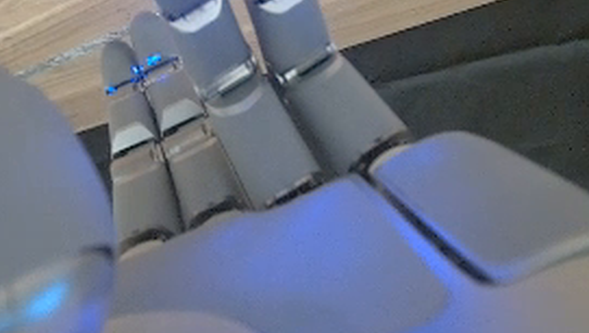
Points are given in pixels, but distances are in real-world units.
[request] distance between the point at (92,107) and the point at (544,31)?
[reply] about 20.8 in
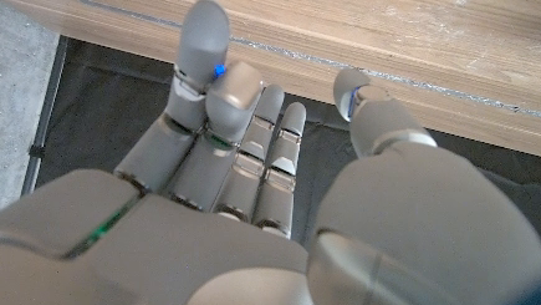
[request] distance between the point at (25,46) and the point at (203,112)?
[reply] about 28.0 in
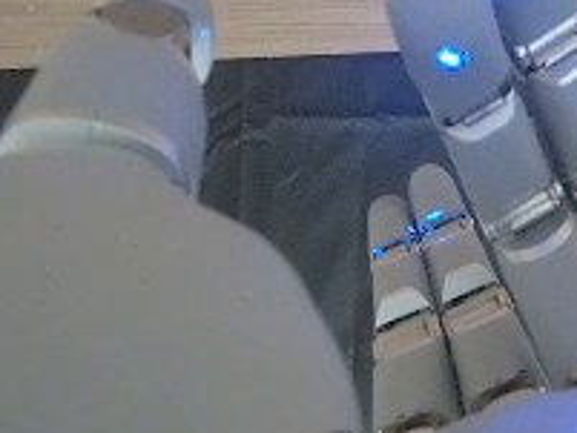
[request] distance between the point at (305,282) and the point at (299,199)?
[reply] about 2.6 in
